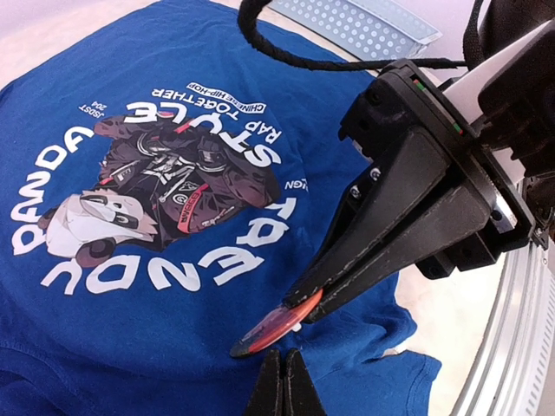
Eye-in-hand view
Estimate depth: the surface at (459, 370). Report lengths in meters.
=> The surface at (459, 370) has a depth from the camera of 0.212m.
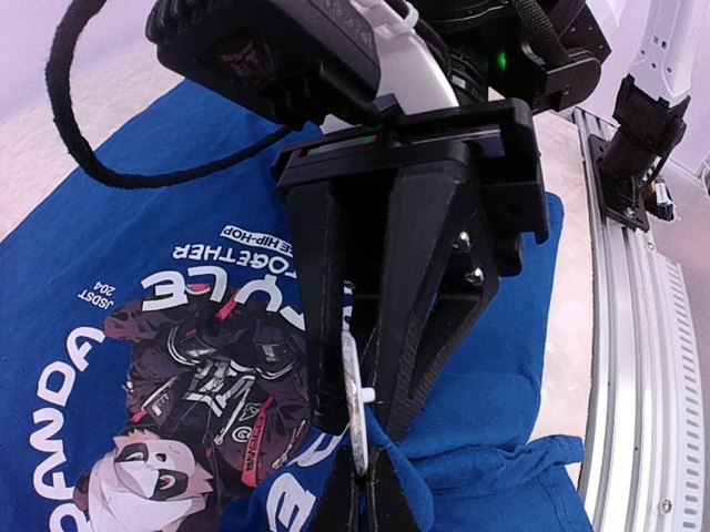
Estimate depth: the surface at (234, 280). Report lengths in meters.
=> The surface at (234, 280) has a depth from the camera of 0.252m.
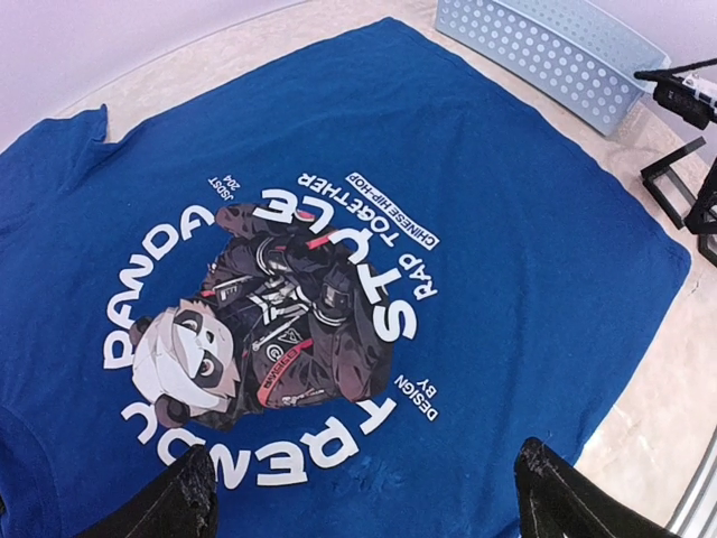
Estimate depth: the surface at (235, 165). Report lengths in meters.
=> The surface at (235, 165) has a depth from the camera of 0.318m.
